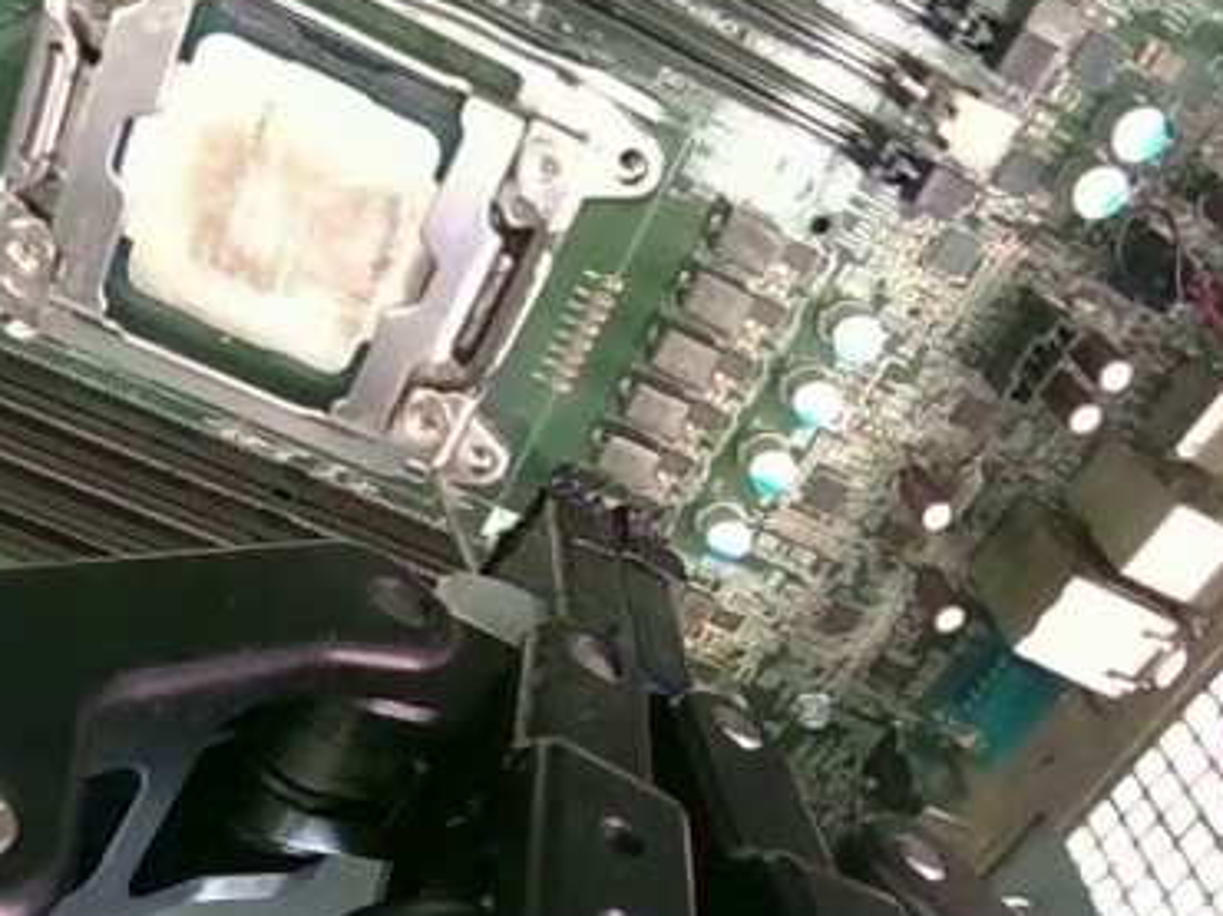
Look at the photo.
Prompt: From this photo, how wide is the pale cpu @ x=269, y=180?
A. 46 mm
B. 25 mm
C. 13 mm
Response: A.

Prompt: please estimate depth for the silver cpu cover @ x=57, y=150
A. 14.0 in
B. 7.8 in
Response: B.

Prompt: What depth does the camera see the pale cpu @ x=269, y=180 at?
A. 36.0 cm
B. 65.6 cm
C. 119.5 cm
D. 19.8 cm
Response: D.

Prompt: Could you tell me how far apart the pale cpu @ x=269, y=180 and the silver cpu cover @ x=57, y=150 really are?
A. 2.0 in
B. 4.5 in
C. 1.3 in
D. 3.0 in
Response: C.

